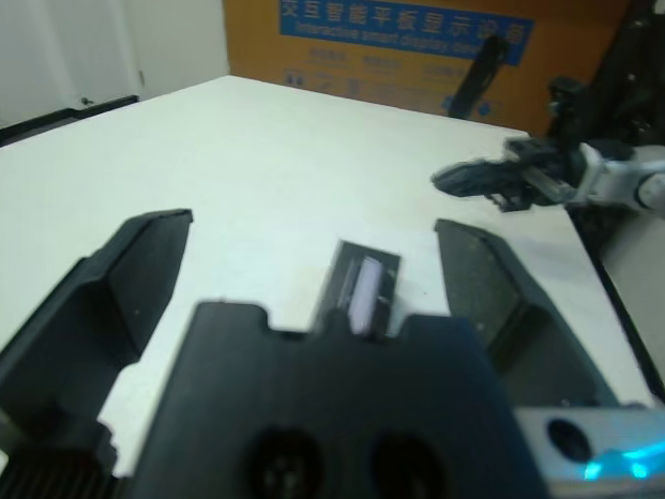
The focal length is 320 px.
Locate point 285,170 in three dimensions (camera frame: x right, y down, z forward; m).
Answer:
(-0.074, -0.123, 0.491)

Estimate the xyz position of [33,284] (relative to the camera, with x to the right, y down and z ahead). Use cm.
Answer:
(-26.9, 3.1, 26.5)

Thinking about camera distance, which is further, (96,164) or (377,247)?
(96,164)

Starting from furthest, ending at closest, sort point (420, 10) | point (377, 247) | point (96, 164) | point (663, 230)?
point (420, 10), point (663, 230), point (96, 164), point (377, 247)

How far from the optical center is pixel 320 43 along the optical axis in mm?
1604

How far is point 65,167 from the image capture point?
0.435 meters

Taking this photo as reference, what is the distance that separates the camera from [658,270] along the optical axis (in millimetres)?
954

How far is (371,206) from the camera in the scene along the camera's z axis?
433 mm

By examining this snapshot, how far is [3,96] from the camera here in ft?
3.464

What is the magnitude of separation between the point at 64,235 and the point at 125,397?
0.732 ft

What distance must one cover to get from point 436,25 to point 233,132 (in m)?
1.504

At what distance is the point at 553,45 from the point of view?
1577 millimetres

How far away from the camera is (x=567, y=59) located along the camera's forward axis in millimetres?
1586

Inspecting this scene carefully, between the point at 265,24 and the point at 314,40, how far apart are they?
253 millimetres

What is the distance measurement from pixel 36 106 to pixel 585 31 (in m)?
2.451

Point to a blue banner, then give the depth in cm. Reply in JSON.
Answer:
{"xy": [404, 33], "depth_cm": 160.2}

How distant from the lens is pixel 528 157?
1.013 feet

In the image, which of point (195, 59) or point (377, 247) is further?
point (195, 59)
